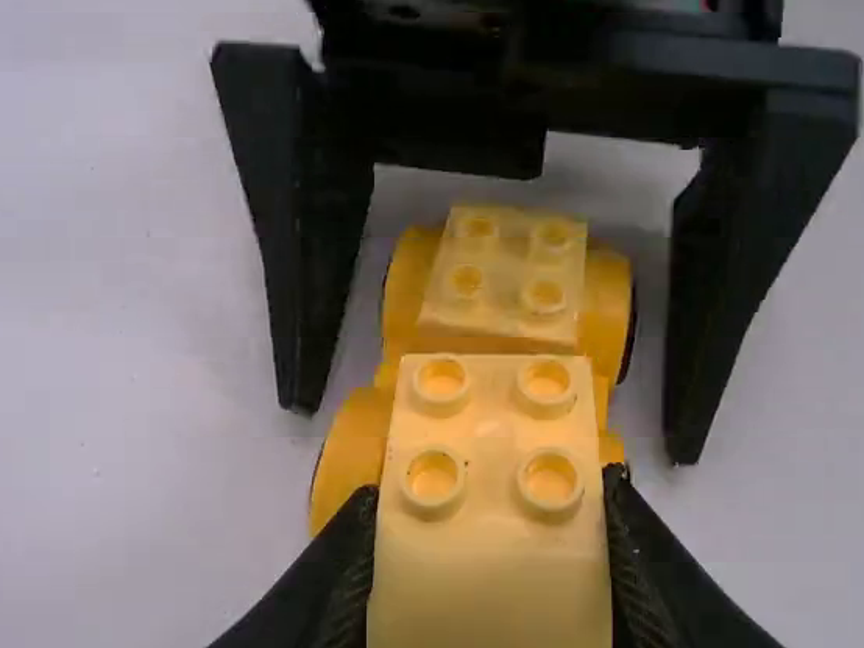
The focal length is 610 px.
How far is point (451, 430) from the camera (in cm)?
9.2
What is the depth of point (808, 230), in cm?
20.0
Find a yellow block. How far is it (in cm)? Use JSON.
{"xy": [490, 548], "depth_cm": 7.9}
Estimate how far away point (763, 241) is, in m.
0.12
